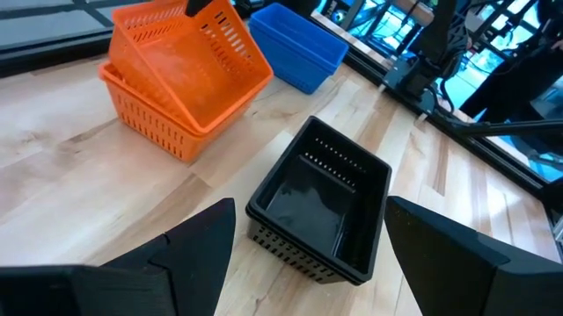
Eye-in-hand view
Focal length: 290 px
the top orange basket at (x=198, y=65) camera depth	34.8 cm.
viewer distance to the spot at (x=230, y=266)	24.8 cm.
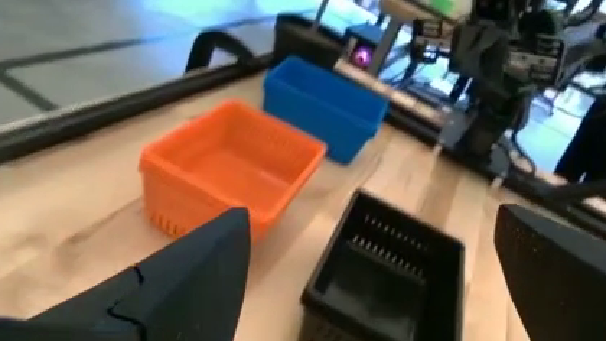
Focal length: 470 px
the baskets at (x=372, y=229) camera depth	44.4 cm.
viewer distance to the spot at (x=323, y=163)	58.9 cm.
